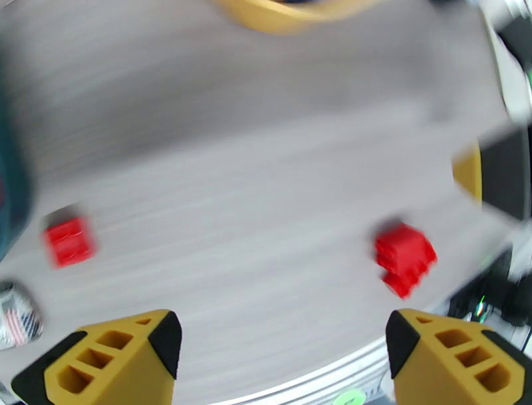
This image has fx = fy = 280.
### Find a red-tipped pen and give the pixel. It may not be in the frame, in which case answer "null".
null

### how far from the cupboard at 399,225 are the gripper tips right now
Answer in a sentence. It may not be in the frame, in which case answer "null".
null

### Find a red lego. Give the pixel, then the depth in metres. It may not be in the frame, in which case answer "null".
70,240, 0.162 meters

